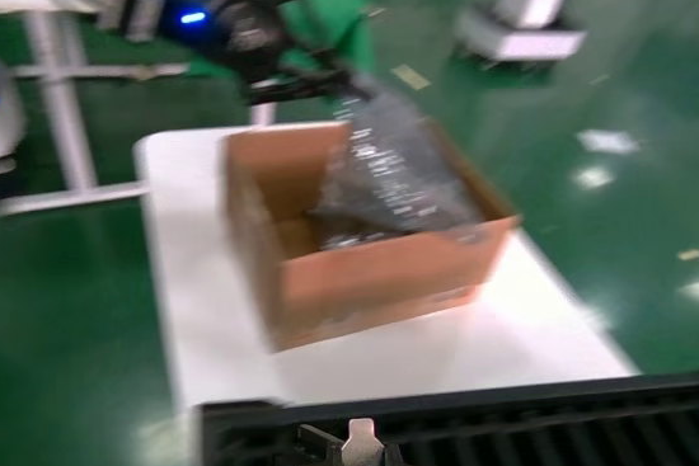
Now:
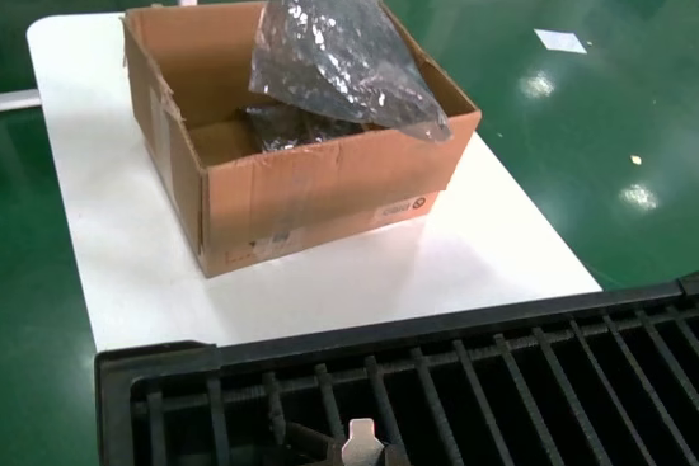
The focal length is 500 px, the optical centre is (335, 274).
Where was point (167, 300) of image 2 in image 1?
[240, 369]
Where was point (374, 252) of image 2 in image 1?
[421, 335]
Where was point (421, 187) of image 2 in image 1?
[464, 280]
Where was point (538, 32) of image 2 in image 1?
[586, 131]
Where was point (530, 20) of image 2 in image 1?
[578, 121]
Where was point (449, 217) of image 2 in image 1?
[490, 307]
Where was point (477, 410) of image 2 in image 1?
out of view
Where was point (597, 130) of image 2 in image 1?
[649, 224]
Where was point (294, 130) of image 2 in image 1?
[354, 227]
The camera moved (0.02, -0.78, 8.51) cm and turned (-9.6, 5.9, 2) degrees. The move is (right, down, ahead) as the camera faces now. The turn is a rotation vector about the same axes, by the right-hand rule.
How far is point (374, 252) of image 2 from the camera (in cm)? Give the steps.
Same point in image 1: (421, 335)
Lens distortion: small
Without the rotation = (421, 335) rotated by (9.6, -5.9, -2) degrees = (369, 249)
Shift in x = 369 - 374 = -5 px, too small to triangulate
Depth by eye: about 60.8 cm
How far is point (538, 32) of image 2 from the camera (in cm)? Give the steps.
Same point in image 1: (586, 131)
Lens distortion: small
Without the rotation = (586, 131) rotated by (9.6, -5.9, -2) degrees = (532, 36)
Shift in x = 532 - 538 = -6 px, too small to triangulate
Depth by eye: about 265.1 cm
